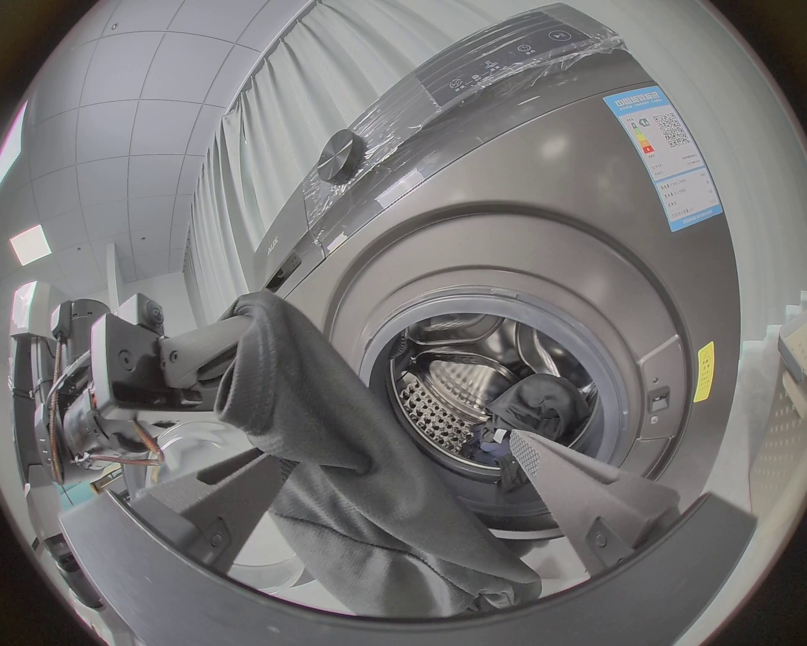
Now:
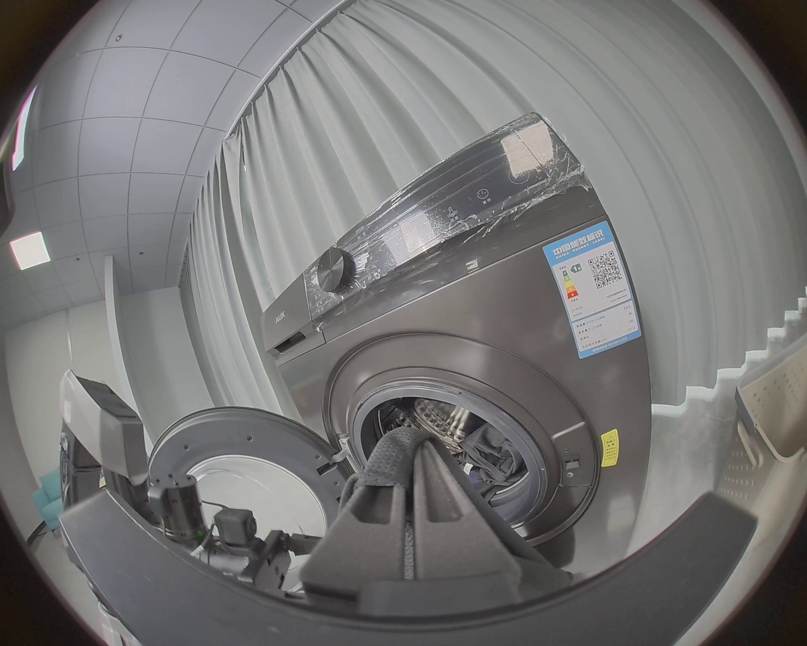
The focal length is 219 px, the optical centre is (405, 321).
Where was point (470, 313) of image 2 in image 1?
[527, 173]
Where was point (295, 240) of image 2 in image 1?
hidden
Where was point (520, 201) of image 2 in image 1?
[567, 52]
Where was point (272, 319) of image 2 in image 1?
[264, 253]
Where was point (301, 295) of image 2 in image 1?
[298, 207]
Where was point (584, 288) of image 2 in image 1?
[658, 145]
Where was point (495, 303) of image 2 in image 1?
[559, 157]
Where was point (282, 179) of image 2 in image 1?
[284, 143]
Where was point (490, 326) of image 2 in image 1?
[556, 188]
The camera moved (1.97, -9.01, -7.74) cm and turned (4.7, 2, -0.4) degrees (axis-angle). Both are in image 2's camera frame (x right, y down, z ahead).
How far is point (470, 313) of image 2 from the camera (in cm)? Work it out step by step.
Same point in image 1: (527, 173)
Lens distortion: too large to triangulate
Estimated depth ≈ 21.8 cm
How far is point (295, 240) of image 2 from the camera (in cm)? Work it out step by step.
Same point in image 1: hidden, so can't triangulate
Estimated depth ≈ 108.3 cm
